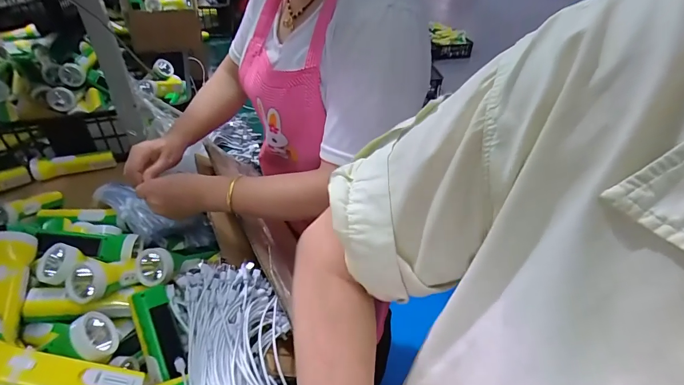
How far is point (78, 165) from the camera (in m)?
0.849
